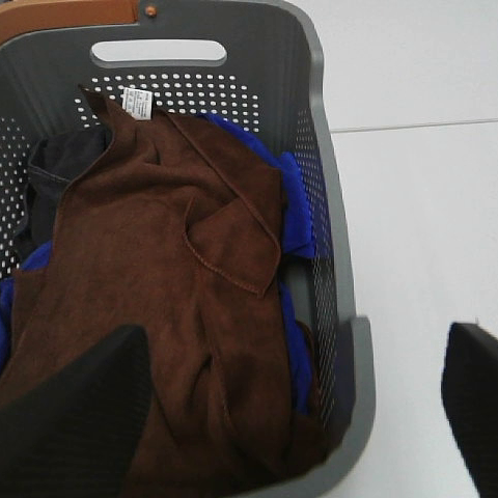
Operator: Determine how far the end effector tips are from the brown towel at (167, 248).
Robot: About 11.3 inches
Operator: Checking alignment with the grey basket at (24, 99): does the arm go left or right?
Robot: Left
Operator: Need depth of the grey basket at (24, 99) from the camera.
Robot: About 17.9 inches
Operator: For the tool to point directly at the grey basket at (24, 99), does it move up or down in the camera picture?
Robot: Up
